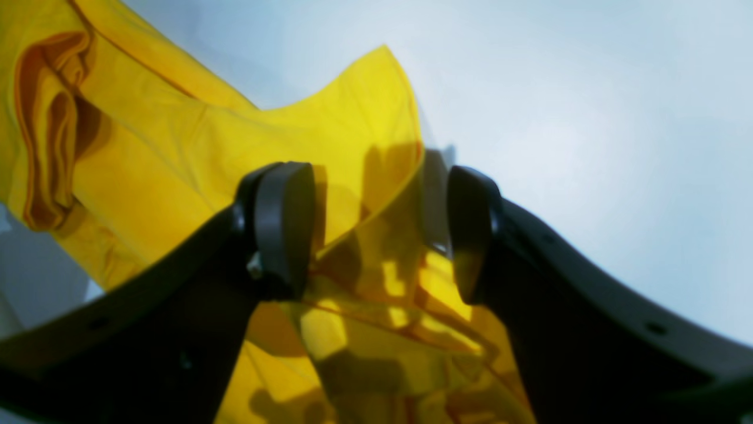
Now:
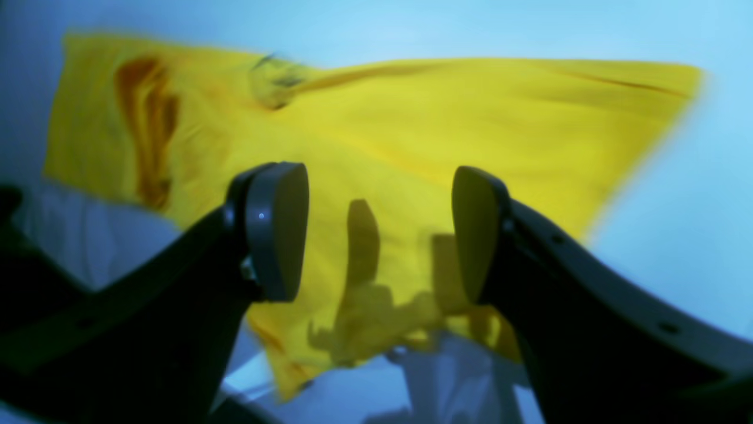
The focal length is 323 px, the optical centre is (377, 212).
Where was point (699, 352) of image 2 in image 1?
on the gripper
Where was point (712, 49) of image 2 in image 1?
out of view
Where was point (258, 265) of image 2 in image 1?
on the gripper
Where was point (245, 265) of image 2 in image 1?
on the gripper
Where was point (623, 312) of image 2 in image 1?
on the gripper
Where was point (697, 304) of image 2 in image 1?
out of view
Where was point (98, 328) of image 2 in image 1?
on the gripper
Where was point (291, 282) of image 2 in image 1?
on the gripper
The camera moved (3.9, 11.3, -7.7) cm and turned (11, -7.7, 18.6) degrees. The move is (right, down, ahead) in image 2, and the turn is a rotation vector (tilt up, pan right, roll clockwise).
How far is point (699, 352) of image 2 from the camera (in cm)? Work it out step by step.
Match in image 1: it moves with the camera, so can't triangulate
Depth ≈ 4.5 cm
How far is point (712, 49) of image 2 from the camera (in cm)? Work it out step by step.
Match in image 1: out of view, so can't triangulate
Depth ≈ 14.2 cm
